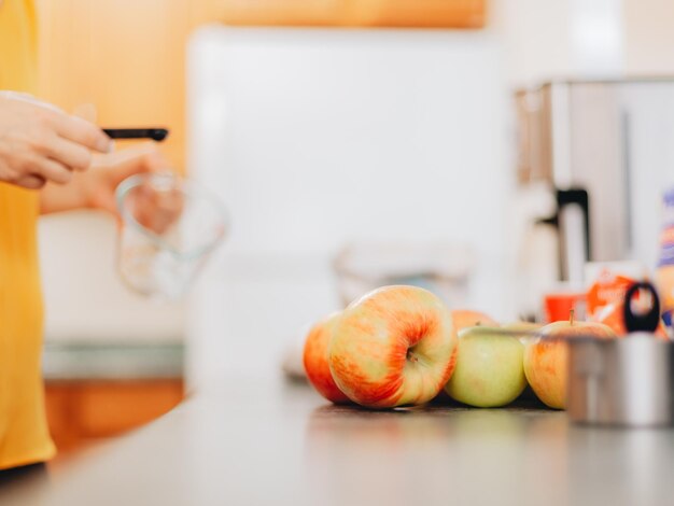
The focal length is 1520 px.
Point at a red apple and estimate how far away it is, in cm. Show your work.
Location: (393, 348)
Endpoints: (336, 382), (449, 312)
Apparent size = √((449 − 336)² + (382 − 312)²) = 133 px
Actual size ≈ 9.4 cm
Distance = focal length × actual size / apparent size = 1520 × 9.4 / 133 = 107.4 cm
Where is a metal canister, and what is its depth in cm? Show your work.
Location: (623, 373)
Endpoints: (598, 422), (657, 295)
Apparent size = √((657 − 598)² + (422 − 295)²) = 140 px
Actual size ≈ 8.9 cm
Distance = focal length × actual size / apparent size = 1520 × 8.9 / 140 = 96.6 cm
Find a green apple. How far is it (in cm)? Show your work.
Location: (487, 368)
Endpoints: (478, 406), (496, 329)
Apparent size = √((496 − 478)² + (406 − 329)²) = 79 px
Actual size ≈ 5.8 cm
Distance = focal length × actual size / apparent size = 1520 × 5.8 / 79 = 111.6 cm
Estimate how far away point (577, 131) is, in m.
1.46
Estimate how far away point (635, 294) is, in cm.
100.3
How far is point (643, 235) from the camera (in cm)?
143.6
